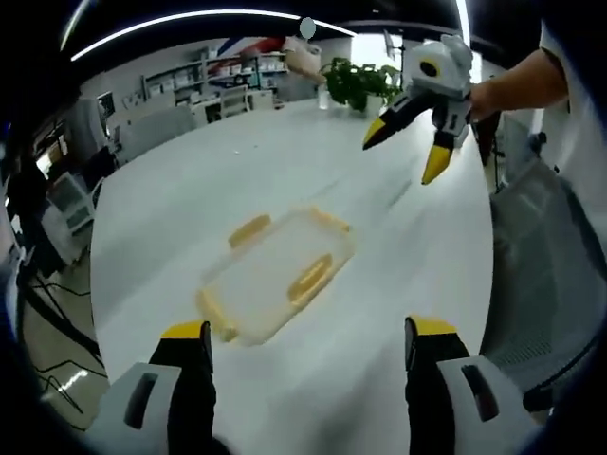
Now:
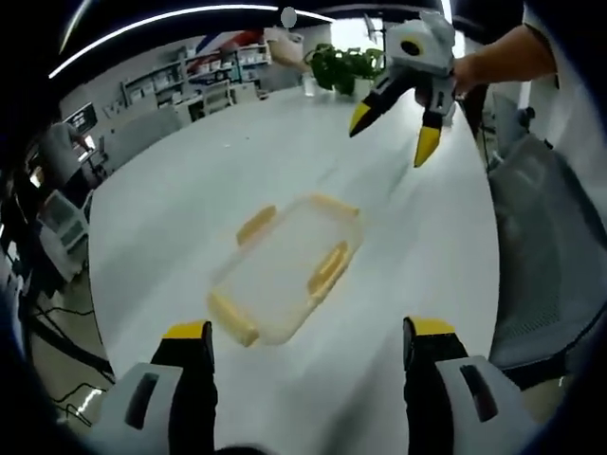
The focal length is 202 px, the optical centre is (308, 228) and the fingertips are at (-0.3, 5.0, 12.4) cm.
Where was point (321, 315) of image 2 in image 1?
[301, 322]
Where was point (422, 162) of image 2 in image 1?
[430, 180]
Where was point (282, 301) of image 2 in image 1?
[264, 305]
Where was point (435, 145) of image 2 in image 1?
[445, 165]
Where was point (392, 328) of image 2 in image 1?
[377, 339]
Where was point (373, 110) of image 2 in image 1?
[388, 126]
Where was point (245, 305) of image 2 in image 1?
[230, 305]
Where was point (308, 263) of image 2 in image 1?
[293, 273]
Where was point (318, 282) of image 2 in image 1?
[298, 291]
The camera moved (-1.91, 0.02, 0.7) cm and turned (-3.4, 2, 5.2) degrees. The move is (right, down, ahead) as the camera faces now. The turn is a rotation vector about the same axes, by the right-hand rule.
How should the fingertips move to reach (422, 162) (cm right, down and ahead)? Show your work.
In image 1: (430, 180)
Lens distortion: too large to triangulate
Estimated depth: about 18.6 cm
Right of the camera: about 12.4 cm
Down from the camera: about -7.2 cm
From the fingertips = (right, down, depth) - fingertips = (12.4, -7.2, 18.6) - (-0.3, 5.0, 12.4) = (12.7, -12.2, 6.2) cm
If I closed now, would that point be between the fingertips? no
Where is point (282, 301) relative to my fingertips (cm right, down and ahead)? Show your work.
In image 1: (264, 305)
Lens distortion: small
Corrected for the turn = (264, 305) rotated by (3.4, -2, -5.2) degrees = (264, 296)
Parallax in x = 264 - 282 = -18 px
Pixels from centre = 264 - 308 = -44 px
Depth = (focal length * move right - pixels from centre * move ahead) / parallax = (202 * (-1.91) - (-44) * 0.7) / (-18) = (-385.82 - (-30.8)) / (-18) = -355.02 / (-18) = 19.7 cm
Right of the camera: about -2.7 cm
Down from the camera: about 7.6 cm
From the fingertips = (right, down, depth) - fingertips = (-2.7, 7.6, 19.7) - (-0.3, 5.0, 12.4) = (-2.4, 2.6, 7.3) cm
If I closed now, would that point be between the fingertips? no
